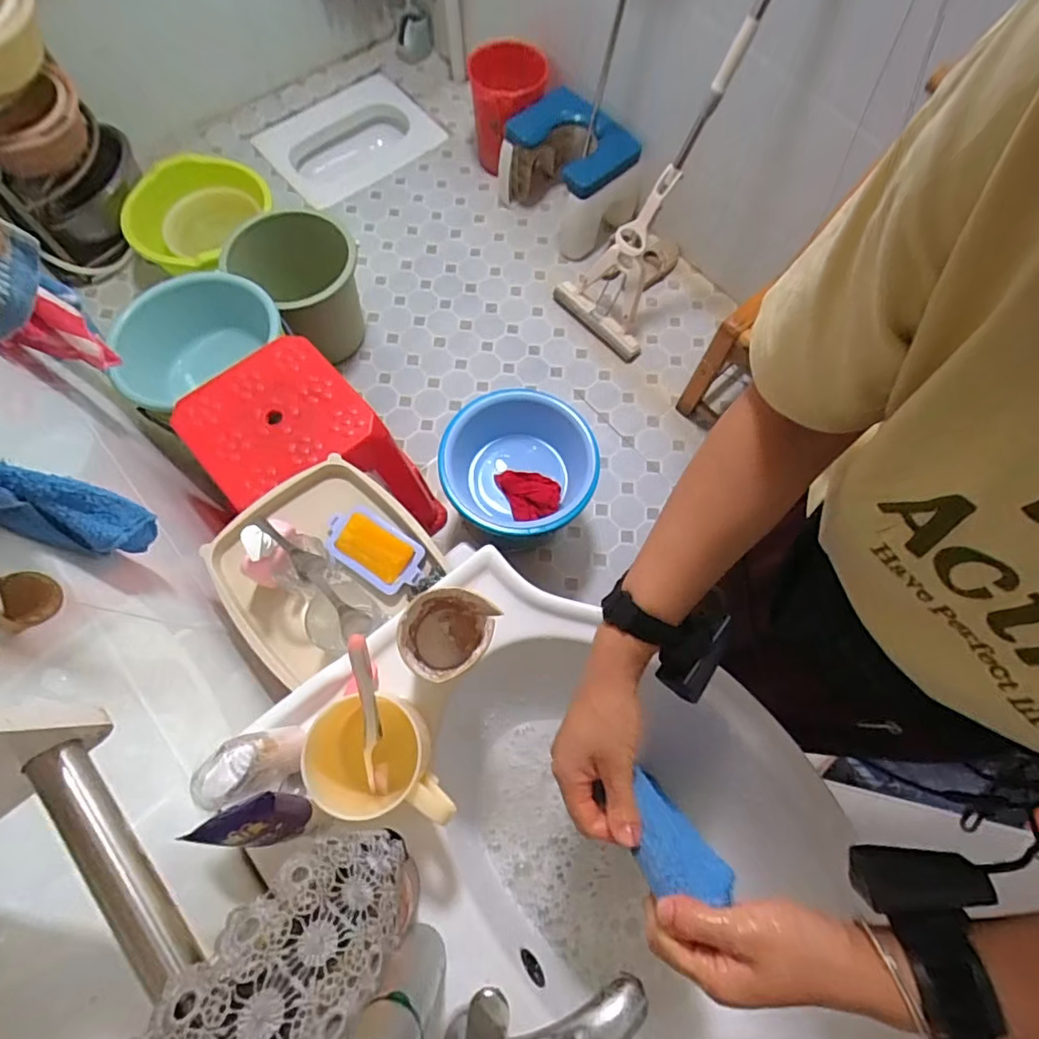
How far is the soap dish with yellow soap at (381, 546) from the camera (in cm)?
74.3
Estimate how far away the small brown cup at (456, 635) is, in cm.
46.8
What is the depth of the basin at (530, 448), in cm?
118.6
